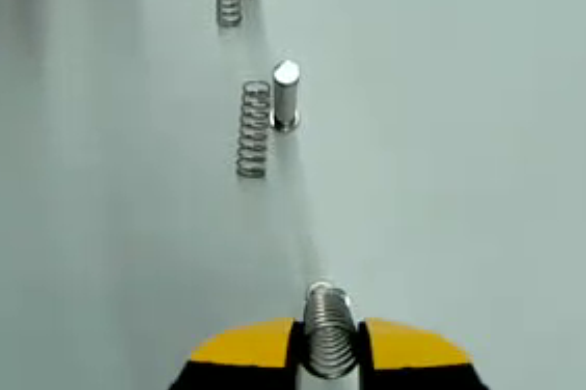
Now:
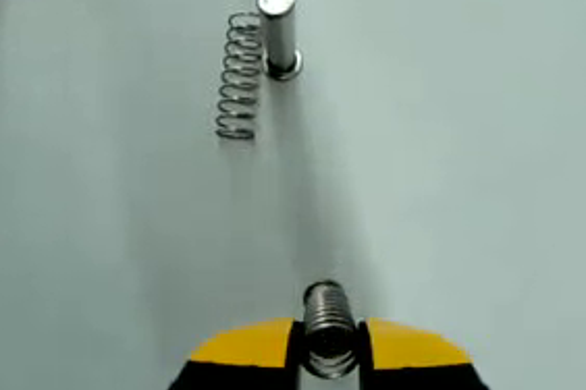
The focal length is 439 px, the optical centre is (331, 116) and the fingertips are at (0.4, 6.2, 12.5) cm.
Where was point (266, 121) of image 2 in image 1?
[274, 165]
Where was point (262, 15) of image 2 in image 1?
[273, 84]
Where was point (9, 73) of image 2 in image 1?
[52, 121]
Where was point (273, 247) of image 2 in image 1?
[281, 263]
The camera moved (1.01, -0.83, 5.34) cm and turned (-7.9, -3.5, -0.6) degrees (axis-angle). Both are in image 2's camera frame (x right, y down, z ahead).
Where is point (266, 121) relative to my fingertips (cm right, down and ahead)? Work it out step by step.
Match in image 1: (274, 165)
Lens distortion: small
Without the rotation = (274, 165) rotated by (7.9, 3.5, 0.6) degrees = (301, 104)
Shift in x = 301 - 266 = 35 px
Pixels from centre = 301 - 331 = -30 px
Depth = (focal length × move right - pixels from centre × move ahead) / shift = (439 × 1.01 - (-30) × 5.34) / 35 = (443.39 - (-160.2)) / 35 = 603.59 / 35 = 17.2 cm
Right of the camera = (x - centre x) × depth / focal length = (266 - 331) × 17.2 / 439 = -2.5 cm
Down from the camera = (y - centre y) × depth / focal length = (121 - 116) × 17.2 / 439 = 0.2 cm
From the fingertips = (right, down, depth) - fingertips = (-2.5, 0.2, 17.2) - (0.4, 6.2, 12.5) = (-2.9, -6.0, 4.7) cm
If I closed now, would that point be between the fingertips? no
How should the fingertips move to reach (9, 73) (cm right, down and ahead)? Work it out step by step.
Match in image 1: (52, 121)
Lens distortion: too large to triangulate
Depth ≈ 17.3 cm
Right of the camera ≈ -15.9 cm
Down from the camera ≈ -2.1 cm
From the fingertips = (right, down, depth) - fingertips = (-15.9, -2.1, 17.3) - (0.4, 6.2, 12.5) = (-16.3, -8.3, 4.8) cm
If I closed now, would that point be between the fingertips? no
